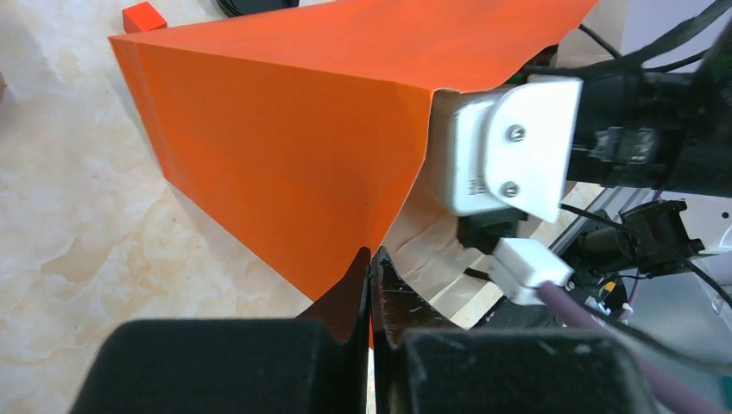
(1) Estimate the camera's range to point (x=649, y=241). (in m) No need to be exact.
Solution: Approx. 0.44 meters
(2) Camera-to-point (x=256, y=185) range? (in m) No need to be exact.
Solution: Approx. 0.20 meters
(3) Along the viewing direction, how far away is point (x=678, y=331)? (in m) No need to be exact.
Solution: Approx. 0.60 meters
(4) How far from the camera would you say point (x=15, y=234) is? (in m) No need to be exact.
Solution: Approx. 0.26 meters
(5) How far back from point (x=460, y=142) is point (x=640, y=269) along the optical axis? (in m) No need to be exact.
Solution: Approx. 0.36 meters
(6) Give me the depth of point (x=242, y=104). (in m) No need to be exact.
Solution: Approx. 0.17 meters
